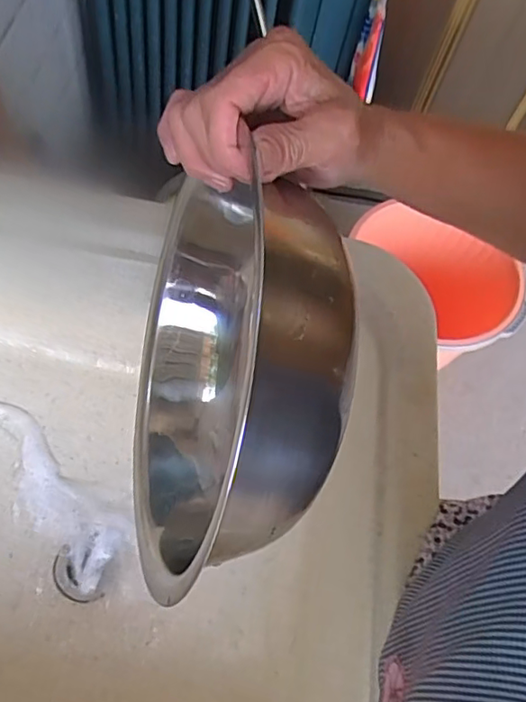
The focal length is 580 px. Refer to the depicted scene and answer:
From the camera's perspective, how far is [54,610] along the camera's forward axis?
0.536 metres

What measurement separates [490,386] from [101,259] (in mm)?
1142

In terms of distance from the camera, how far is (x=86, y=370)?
2.062 ft

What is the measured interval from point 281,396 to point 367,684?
0.730 feet

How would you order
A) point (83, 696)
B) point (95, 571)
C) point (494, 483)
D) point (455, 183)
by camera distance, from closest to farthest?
point (455, 183)
point (83, 696)
point (95, 571)
point (494, 483)

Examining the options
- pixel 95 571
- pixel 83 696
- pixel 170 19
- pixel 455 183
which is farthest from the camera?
pixel 170 19

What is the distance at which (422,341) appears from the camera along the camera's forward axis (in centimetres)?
50.2

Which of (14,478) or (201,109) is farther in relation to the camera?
(14,478)

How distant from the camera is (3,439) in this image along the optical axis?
0.587m

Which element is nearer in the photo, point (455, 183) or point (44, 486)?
point (455, 183)

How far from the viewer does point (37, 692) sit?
495 mm

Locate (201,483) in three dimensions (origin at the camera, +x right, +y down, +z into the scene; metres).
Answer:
(-0.040, 0.084, 0.358)

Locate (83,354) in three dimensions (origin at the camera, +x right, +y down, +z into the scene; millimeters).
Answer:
(-201, 5, 625)

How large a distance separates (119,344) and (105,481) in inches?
5.84

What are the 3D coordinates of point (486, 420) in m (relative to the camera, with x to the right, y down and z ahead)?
(0.521, 0.167, 1.421)

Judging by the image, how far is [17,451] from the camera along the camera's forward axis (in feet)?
1.928

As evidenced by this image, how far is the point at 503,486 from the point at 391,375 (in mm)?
1036

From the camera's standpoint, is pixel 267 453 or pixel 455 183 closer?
pixel 267 453

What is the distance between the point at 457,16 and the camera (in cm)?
154.0

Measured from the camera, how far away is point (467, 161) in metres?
0.331

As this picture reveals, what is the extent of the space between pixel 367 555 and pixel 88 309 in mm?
349

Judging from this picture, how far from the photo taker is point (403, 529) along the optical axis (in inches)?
16.44

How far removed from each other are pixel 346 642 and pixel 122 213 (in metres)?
0.392
